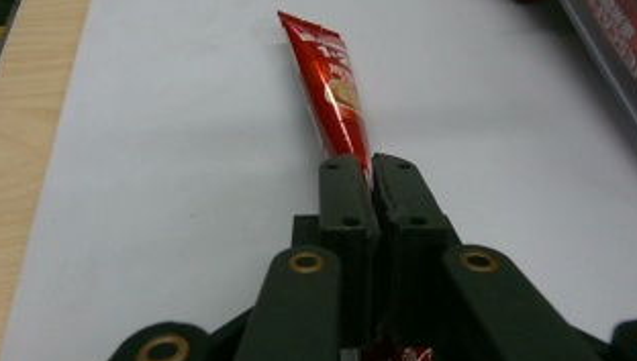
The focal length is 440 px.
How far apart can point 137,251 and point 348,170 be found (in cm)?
6.6

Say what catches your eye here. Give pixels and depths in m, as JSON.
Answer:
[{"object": "red sachet", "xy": [333, 96], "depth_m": 0.125}]

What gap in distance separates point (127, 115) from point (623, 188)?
0.163 m

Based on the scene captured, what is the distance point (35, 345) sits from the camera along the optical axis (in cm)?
11.1

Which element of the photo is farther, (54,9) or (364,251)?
(54,9)

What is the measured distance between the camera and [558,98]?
0.516ft

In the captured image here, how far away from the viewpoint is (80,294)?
0.118 m

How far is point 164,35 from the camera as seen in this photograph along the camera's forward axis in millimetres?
170

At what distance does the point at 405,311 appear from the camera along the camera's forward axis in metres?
0.079

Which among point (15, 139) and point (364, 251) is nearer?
point (364, 251)

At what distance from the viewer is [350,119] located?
12.1 cm

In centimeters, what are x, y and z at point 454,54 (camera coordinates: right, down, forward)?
(5.3, -4.9, 16.8)

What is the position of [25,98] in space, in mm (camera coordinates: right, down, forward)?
(-115, -32, 175)

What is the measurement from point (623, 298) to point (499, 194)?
4.2cm

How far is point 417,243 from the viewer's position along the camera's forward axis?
77mm

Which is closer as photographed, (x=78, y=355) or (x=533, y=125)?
(x=78, y=355)

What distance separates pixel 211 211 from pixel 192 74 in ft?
0.187

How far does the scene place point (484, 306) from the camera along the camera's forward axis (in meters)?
0.061
